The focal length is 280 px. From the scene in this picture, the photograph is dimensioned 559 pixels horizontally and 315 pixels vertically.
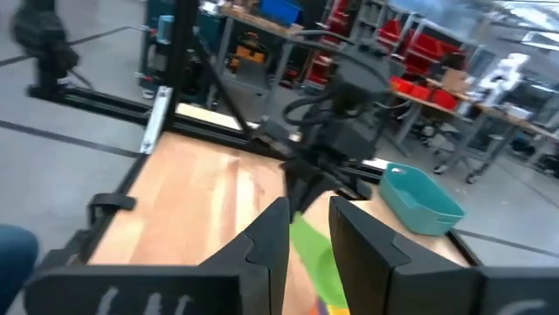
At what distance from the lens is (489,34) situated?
4706 millimetres

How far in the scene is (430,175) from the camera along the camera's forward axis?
334.7 cm

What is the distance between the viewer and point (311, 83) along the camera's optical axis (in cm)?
444.1

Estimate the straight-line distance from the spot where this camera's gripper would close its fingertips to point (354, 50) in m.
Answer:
0.286

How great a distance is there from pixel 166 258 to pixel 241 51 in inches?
149.21

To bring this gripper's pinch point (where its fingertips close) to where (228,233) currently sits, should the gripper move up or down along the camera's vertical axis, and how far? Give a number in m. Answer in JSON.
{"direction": "down", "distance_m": 0.103}

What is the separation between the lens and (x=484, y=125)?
129.38 inches

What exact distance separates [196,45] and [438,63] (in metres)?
4.323

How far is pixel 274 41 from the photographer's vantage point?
3710 millimetres

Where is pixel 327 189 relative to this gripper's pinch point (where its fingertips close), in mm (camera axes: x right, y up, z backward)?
(51, -22, -262)

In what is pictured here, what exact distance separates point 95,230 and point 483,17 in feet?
20.027

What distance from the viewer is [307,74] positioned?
438.7cm

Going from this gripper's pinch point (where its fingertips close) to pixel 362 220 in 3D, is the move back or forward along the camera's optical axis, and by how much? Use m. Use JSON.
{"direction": "back", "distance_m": 0.028}

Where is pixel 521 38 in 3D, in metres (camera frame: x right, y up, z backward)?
(3.965, 1.975, -4.615)

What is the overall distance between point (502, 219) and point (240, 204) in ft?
11.580

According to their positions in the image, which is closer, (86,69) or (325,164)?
(325,164)

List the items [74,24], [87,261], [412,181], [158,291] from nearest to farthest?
1. [158,291]
2. [87,261]
3. [412,181]
4. [74,24]

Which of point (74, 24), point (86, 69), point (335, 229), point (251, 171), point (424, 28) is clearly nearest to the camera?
point (335, 229)

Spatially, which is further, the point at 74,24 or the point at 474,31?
the point at 474,31

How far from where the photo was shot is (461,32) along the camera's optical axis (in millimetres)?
4733

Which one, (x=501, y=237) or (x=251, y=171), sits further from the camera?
(x=501, y=237)

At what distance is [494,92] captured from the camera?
2.981m

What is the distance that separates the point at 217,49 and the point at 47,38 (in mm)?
2193

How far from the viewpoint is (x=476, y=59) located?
464.0 centimetres

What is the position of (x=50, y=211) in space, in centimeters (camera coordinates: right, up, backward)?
(-108.2, -24.6, -130.7)

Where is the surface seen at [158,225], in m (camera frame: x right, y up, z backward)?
(-0.186, -0.101, -0.426)

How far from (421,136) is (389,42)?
149.6cm
